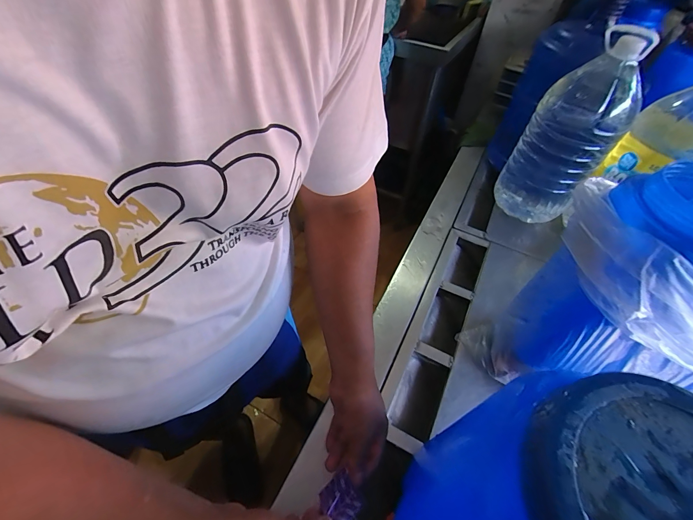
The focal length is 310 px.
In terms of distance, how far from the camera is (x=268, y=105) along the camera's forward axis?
194mm

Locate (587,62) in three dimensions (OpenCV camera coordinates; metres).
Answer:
(0.556, -0.454, 0.718)

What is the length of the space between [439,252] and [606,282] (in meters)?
0.487

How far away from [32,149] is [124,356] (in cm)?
16.1

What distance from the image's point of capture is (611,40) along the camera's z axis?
679 millimetres

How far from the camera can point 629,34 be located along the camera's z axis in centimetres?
69.4

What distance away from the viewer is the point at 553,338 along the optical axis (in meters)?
0.451

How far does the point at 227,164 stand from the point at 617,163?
3.079ft

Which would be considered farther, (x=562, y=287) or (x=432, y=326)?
(x=432, y=326)

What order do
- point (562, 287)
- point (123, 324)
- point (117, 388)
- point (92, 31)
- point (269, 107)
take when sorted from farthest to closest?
1. point (562, 287)
2. point (117, 388)
3. point (123, 324)
4. point (269, 107)
5. point (92, 31)

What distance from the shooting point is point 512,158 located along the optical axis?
88.8 cm

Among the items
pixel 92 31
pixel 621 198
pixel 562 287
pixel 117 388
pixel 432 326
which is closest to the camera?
pixel 92 31

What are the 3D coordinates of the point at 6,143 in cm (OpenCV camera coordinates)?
(-14.4, -4.9, 13.2)

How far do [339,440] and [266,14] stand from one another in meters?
0.462

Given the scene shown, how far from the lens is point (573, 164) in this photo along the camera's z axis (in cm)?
76.6

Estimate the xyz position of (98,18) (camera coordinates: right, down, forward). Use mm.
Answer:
(-105, -102, 132)

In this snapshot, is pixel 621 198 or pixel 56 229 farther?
pixel 621 198

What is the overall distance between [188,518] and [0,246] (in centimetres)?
26.7

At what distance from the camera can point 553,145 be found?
760 millimetres

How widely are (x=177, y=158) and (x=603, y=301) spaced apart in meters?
0.431

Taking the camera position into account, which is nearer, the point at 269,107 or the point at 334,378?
the point at 269,107

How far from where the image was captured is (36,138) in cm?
13.9

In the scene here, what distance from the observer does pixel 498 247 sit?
33.80 inches
